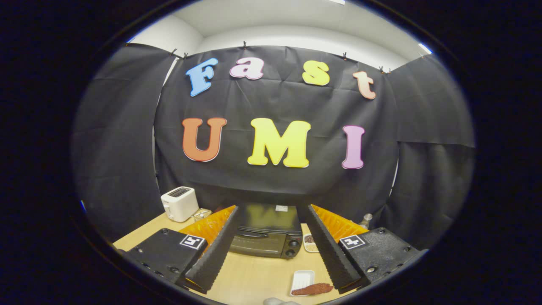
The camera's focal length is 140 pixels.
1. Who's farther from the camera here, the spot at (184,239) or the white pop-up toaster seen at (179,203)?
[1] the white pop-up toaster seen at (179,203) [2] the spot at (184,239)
[1]
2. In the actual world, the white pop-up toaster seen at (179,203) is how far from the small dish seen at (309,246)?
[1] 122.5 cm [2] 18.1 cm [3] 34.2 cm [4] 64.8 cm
[4]
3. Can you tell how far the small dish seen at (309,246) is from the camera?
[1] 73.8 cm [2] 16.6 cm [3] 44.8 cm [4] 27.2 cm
[3]
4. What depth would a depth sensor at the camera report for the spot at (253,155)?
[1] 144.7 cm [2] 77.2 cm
[2]
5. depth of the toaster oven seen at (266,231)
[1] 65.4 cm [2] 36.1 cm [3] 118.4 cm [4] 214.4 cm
[2]
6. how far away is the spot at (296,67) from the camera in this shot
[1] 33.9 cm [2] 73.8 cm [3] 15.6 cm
[2]
